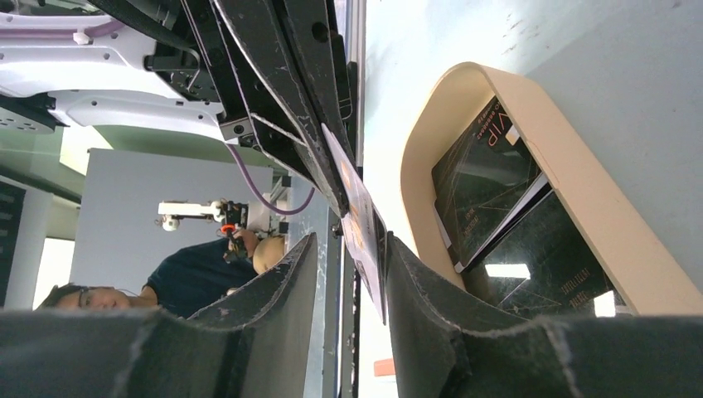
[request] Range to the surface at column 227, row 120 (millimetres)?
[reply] About 206 mm.
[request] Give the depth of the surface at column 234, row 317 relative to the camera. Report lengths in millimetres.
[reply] 67 mm, roughly.
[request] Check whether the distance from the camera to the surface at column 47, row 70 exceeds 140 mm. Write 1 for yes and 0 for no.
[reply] 1
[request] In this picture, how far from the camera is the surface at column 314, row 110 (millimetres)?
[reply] Depth: 158 mm.
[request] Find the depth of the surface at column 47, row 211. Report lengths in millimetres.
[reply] About 3344 mm.
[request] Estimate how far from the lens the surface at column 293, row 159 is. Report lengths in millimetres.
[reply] It's about 196 mm away.
